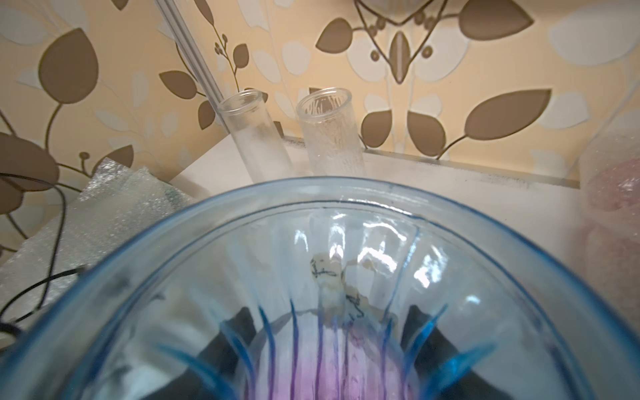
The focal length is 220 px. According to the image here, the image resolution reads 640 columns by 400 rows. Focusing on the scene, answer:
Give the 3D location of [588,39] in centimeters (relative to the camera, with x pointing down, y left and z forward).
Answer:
(-17.4, -31.5, 26.5)

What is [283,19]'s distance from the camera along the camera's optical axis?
446mm

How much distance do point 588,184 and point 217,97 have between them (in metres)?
0.85

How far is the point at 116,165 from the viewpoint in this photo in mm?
520

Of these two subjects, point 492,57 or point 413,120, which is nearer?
point 492,57

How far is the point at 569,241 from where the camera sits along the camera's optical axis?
287 millimetres

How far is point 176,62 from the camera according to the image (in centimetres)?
61.6

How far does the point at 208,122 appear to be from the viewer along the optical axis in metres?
0.73

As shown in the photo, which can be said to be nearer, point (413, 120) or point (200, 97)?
point (413, 120)

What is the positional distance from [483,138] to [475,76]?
0.330 ft

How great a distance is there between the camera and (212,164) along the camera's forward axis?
63.7 centimetres

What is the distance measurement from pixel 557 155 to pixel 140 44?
2.916 feet

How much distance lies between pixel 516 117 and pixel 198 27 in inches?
28.72

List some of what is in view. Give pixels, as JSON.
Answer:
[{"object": "vase", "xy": [346, 243]}]

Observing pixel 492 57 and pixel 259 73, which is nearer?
pixel 492 57

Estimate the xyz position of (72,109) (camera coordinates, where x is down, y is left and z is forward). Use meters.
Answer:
(-0.181, 0.555, 0.495)

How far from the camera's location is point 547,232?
0.990 feet

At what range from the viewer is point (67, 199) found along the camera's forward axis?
529 millimetres
